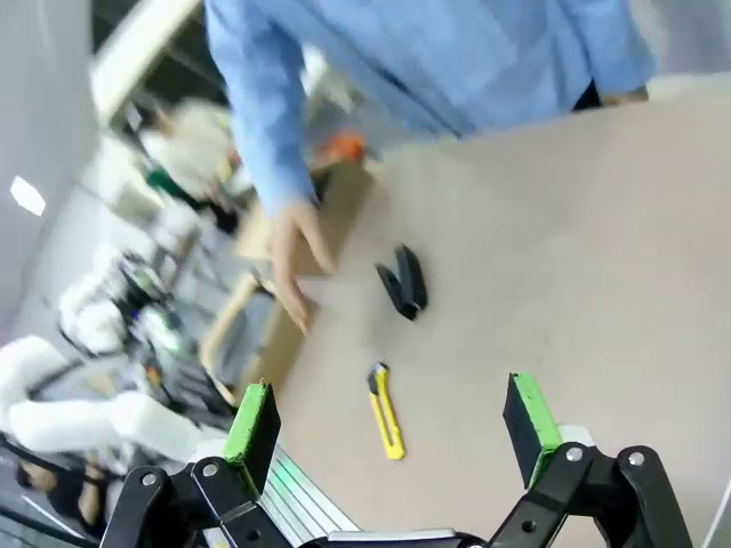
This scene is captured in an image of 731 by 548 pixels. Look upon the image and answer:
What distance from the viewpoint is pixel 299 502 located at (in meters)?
0.575

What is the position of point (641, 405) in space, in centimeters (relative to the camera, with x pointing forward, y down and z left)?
(28.8, 10.3, -23.4)

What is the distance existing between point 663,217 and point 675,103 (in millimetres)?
169

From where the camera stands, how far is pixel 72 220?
5024 millimetres

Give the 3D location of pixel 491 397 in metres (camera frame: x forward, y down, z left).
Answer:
(0.416, 0.121, -0.133)

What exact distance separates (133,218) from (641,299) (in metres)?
6.471

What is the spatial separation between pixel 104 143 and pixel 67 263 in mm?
1917

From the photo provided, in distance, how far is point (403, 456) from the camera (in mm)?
470

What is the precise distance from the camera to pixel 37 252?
4.653 metres

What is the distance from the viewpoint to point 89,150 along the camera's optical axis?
5157 mm

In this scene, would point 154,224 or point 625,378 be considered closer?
point 625,378

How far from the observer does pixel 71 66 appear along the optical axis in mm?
2965

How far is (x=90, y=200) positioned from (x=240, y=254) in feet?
18.791

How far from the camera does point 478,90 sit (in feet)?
1.836

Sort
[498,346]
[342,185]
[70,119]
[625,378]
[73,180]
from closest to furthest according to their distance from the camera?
[625,378] < [498,346] < [342,185] < [70,119] < [73,180]

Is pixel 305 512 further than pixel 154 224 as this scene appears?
No

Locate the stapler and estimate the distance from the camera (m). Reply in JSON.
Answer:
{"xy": [403, 279], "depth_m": 0.582}

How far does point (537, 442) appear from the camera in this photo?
0.333ft
